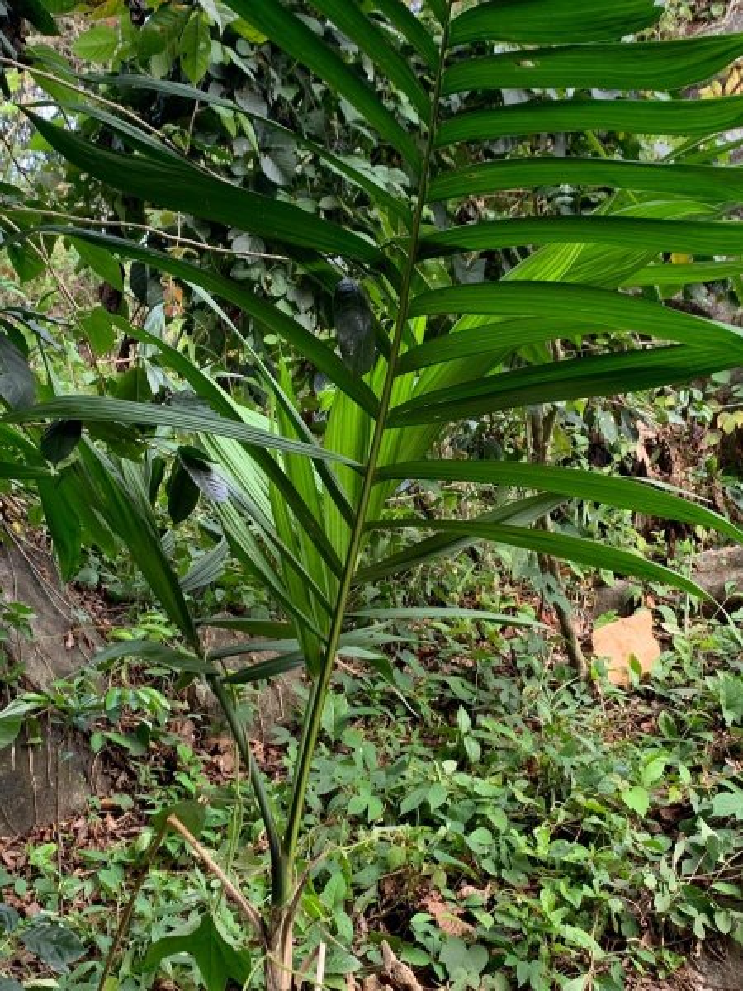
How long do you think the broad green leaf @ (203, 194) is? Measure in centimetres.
Around 38.0 cm, longest side.
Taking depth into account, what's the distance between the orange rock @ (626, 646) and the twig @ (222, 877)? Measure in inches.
Estimated: 104.1 in.
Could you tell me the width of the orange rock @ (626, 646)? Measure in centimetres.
Somewhere near 19.5 cm.
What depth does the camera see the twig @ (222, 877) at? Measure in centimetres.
Approximately 144.9 cm.
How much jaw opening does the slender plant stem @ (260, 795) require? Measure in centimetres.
Maybe 1.2 cm.
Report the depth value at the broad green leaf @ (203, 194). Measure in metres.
It's roughly 1.271 m from the lens.
